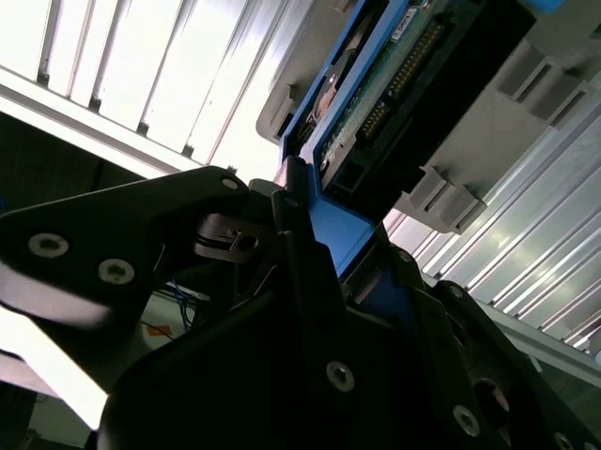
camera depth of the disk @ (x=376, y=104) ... 12.1 centimeters
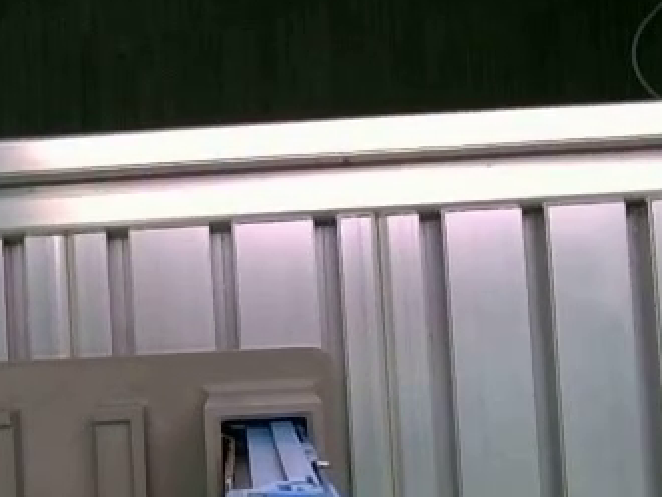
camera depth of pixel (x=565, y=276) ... 31.3 centimeters
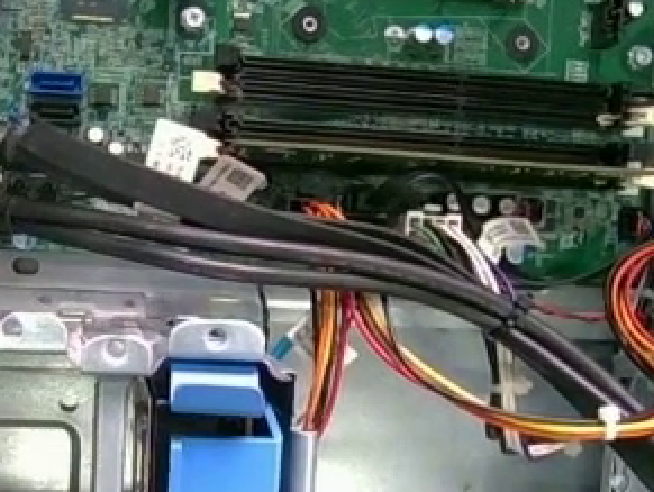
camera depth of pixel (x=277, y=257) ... 23.3 centimeters
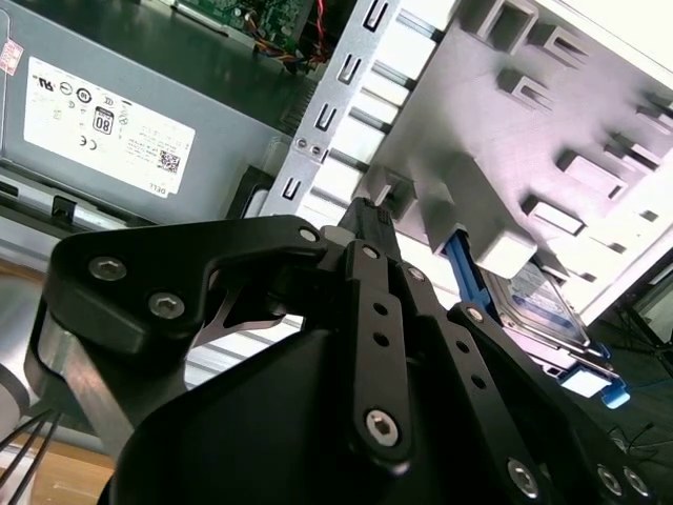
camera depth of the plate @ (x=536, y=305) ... 30.5 centimeters
